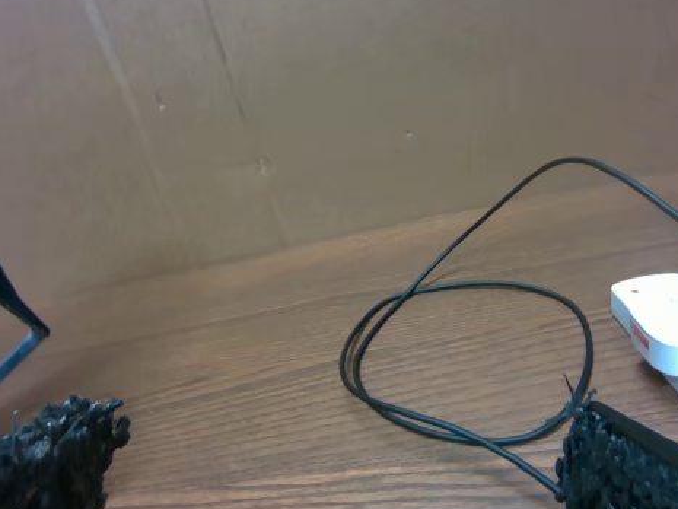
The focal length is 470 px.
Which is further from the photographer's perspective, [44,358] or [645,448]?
[44,358]

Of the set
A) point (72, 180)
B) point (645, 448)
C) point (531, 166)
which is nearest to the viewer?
point (645, 448)

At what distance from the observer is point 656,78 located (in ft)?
1.750

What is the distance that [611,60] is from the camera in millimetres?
529

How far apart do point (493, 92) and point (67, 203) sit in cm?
58.9

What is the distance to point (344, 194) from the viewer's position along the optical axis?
62.7 cm

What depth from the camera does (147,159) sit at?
0.629m

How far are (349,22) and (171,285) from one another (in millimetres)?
411

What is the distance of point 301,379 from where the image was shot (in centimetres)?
40.1

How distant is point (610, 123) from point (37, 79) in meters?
0.710

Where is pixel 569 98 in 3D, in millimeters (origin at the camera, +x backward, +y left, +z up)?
(-551, -272, 184)

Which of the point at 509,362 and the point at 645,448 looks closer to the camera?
the point at 645,448

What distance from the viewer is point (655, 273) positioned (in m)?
0.398

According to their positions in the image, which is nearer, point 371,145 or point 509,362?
point 509,362

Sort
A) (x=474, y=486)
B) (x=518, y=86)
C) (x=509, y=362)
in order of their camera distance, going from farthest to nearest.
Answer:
(x=518, y=86), (x=509, y=362), (x=474, y=486)

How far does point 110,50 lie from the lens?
0.571m

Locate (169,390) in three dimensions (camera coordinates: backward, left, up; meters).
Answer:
(-0.440, 0.157, -0.126)

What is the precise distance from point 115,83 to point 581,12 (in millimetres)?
553

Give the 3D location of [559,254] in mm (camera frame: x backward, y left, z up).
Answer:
(-464, -218, 0)

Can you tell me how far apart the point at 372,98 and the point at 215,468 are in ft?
1.422

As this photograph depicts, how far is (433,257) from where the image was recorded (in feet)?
1.728

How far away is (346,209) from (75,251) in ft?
1.343

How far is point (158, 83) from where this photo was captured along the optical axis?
58.5 cm
